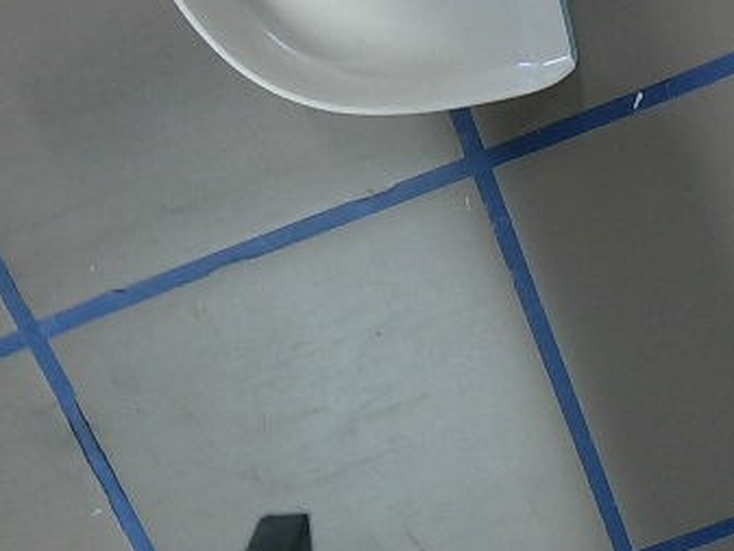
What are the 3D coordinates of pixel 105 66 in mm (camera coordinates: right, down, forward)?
(-121, -98, 495)

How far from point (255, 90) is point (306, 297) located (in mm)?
104

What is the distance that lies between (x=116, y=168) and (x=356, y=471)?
0.195 meters

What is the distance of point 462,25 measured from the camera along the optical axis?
476 millimetres

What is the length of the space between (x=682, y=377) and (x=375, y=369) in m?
0.160

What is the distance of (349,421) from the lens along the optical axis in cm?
53.4

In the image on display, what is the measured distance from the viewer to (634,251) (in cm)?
50.1

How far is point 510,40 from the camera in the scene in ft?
1.562

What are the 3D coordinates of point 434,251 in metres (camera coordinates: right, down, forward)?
(0.034, -0.012, 0.508)

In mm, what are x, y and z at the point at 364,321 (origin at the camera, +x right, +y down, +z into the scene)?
(-1, 23, 520)

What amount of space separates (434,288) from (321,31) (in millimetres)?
136

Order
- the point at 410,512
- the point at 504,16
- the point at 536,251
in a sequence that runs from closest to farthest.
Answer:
1. the point at 504,16
2. the point at 536,251
3. the point at 410,512

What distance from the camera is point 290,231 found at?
510mm

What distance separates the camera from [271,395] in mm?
533

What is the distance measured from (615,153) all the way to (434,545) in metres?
0.231

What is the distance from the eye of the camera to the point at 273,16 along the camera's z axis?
0.481 m

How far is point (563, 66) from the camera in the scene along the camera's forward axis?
0.470m

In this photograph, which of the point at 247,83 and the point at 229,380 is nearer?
the point at 247,83

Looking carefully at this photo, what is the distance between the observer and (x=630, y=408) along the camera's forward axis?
52.3cm

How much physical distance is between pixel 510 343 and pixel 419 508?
0.105 meters

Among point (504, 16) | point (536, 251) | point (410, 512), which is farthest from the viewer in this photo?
point (410, 512)

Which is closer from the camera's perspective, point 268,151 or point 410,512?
point 268,151

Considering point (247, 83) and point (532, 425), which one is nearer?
point (247, 83)
